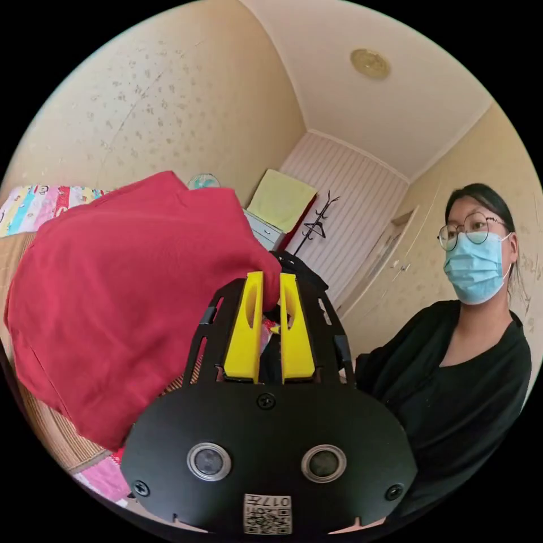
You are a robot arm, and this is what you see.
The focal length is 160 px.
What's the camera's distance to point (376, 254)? It's roughly 271.6 cm from the lens.
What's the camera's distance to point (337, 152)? It's roughly 256.1 cm from the lens.
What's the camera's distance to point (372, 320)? It's roughly 137.3 cm from the lens.
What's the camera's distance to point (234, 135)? It's roughly 166.9 cm from the lens.
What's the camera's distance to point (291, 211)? It's roughly 274.0 cm from the lens.
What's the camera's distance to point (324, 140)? It's roughly 257.1 cm from the lens.
